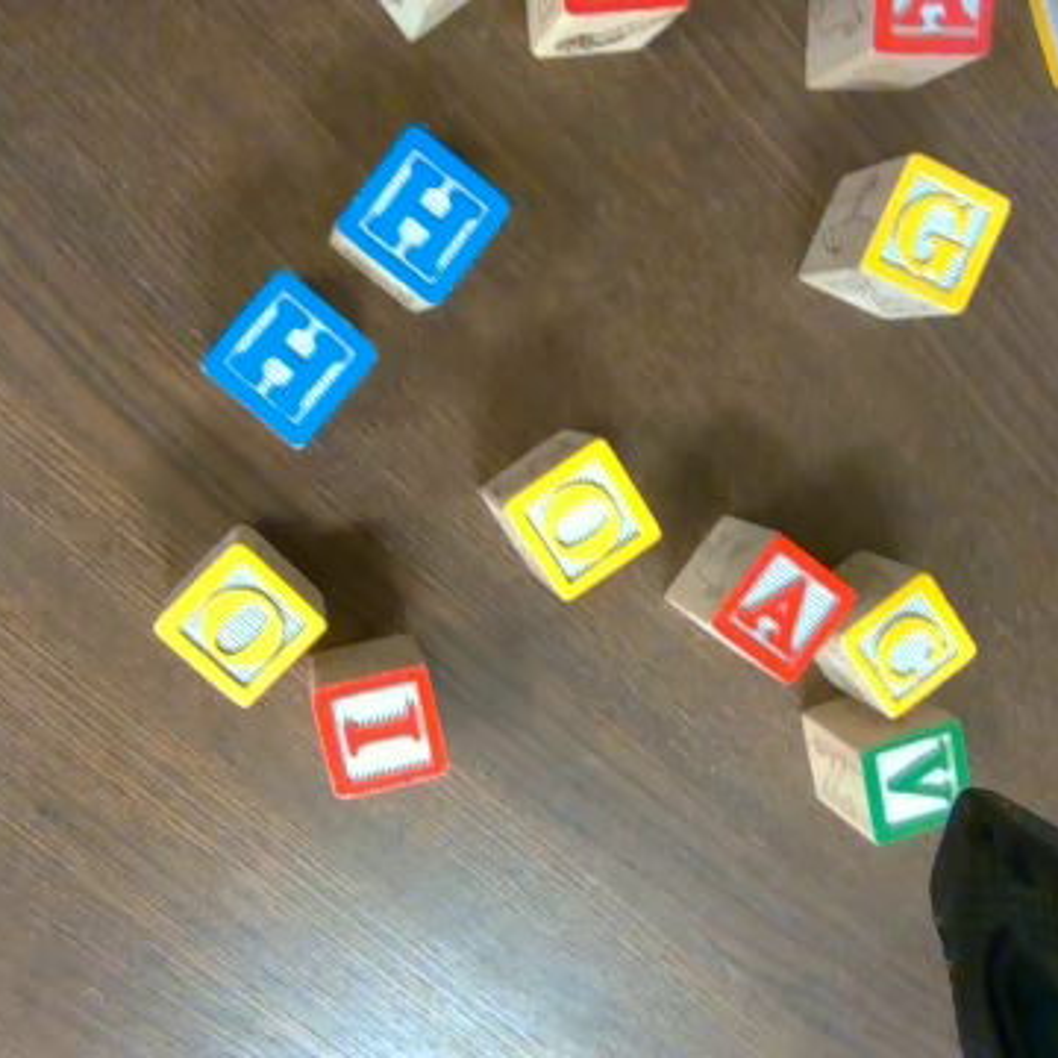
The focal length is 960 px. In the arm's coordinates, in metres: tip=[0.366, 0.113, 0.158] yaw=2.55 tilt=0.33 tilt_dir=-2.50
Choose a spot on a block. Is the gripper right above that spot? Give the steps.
Block: at (245, 618)
Spot straight below the gripper: (332, 567)
Gap right in the image ≈ -0.022 m
Gap up in the image ≈ -0.006 m
Image right, in the arm's axes = (cos(yaw), sin(yaw)) = (cos(2.55), sin(2.55)) = (-0.830, 0.558)
Image up, in the arm's axes = (-sin(yaw), cos(yaw)) = (-0.558, -0.830)
Move = gap right × image right + gap up × image up = -0.022 × (-0.830, 0.558) + (-0.006) × (-0.558, -0.830) = (0.022, -0.007) m
Goal = tip + move = (0.366, 0.113) + (0.022, -0.007) = (0.388, 0.106) m
Distance to move = √(0.022² + (-0.007)²) = 0.023 m
Lined up (within 0.02 m)? 0.023 ≥ 0.02, so no
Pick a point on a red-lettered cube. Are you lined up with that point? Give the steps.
Red-lettered cube: at (377, 703)
Spot straight below the gripper: (332, 567)
Gap right in the image ≈ 0.010 m
Gap up in the image ≈ -0.029 m
Image right, in the arm's axes = (cos(yaw), sin(yaw)) = (cos(2.55), sin(2.55)) = (-0.830, 0.558)
Image up, in the arm's axes = (-sin(yaw), cos(yaw)) = (-0.558, -0.830)
Move = gap right × image right + gap up × image up = 0.010 × (-0.830, 0.558) + (-0.029) × (-0.558, -0.830) = (0.008, 0.030) m
Goal = tip + move = (0.366, 0.113) + (0.008, 0.030) = (0.374, 0.143) m
Distance to move = √(0.008² + 0.030²) = 0.031 m
Lined up (within 0.02 m)? 0.031 ≥ 0.02, so no
